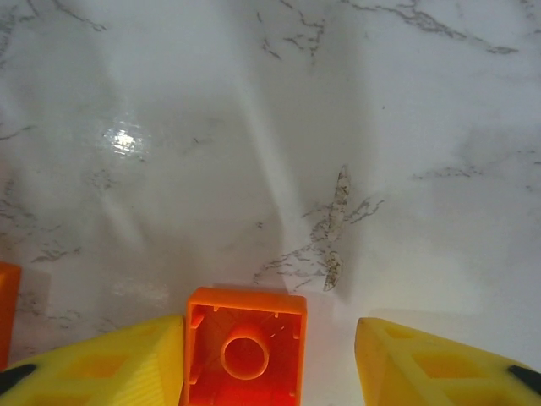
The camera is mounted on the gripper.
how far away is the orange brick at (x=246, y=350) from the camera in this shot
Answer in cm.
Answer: It's roughly 9.1 cm from the lens.
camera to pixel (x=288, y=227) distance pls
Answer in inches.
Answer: Estimated at 3.8 in.
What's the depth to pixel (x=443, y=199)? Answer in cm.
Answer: Around 9.2 cm.
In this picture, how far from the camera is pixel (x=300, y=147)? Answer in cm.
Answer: The depth is 9.4 cm.
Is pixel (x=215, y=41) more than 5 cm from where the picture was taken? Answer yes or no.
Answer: yes
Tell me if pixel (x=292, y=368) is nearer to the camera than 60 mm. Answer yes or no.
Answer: no
